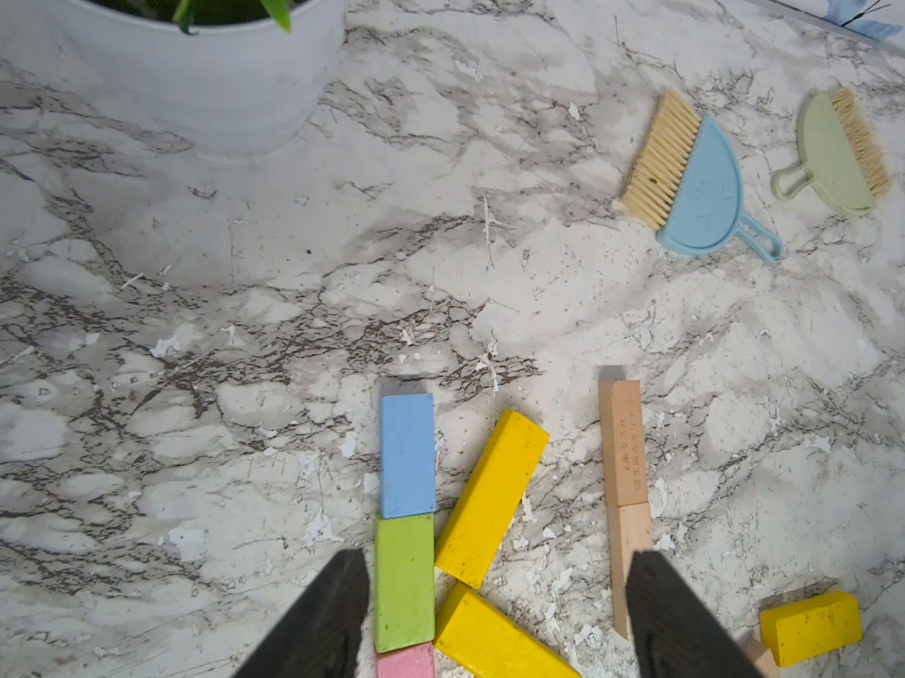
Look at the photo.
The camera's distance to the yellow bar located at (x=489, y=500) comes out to 10 in.
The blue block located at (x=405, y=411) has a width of 1 in.
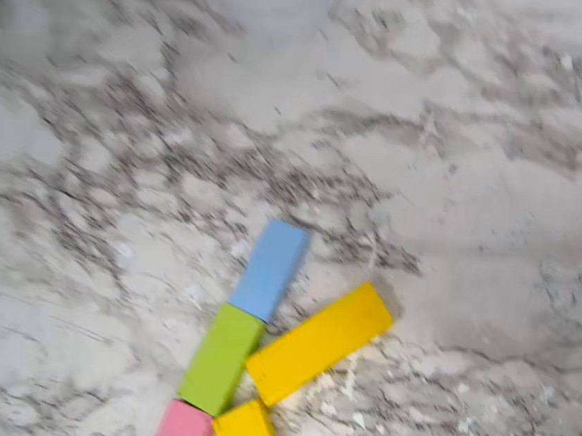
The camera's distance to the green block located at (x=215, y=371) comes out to 11 in.
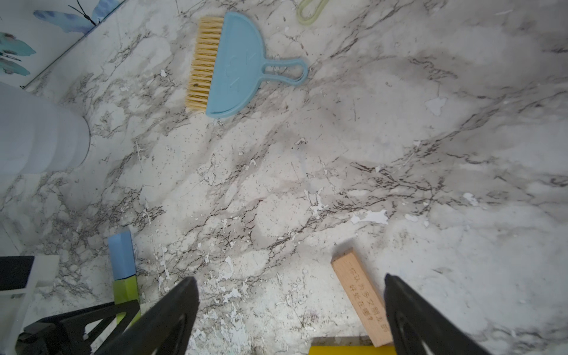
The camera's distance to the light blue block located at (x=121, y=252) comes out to 11 in.
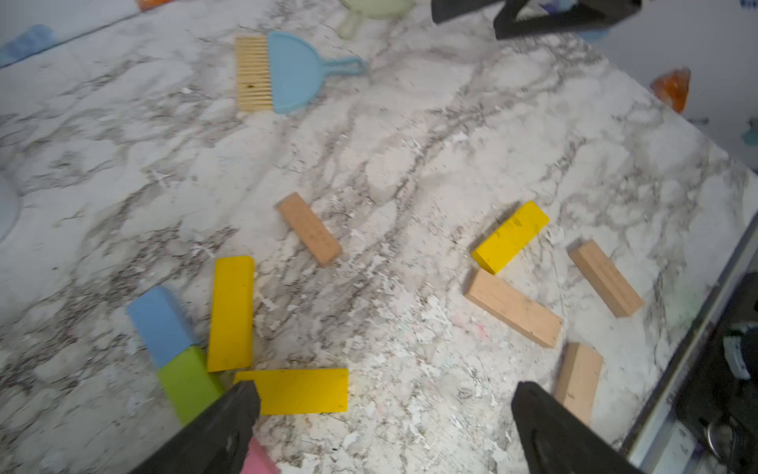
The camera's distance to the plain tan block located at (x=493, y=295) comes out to 10 in.
